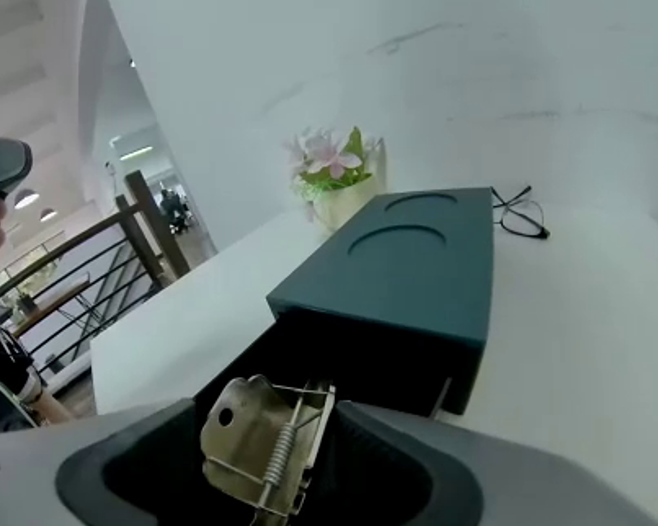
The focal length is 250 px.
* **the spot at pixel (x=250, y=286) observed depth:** 38 centimeters.
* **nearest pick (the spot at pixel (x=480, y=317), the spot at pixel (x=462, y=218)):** The spot at pixel (x=480, y=317).
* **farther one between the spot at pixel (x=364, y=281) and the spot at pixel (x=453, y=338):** The spot at pixel (x=364, y=281).
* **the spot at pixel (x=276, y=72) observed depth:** 49 centimeters.
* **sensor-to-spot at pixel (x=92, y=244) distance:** 151 centimeters.
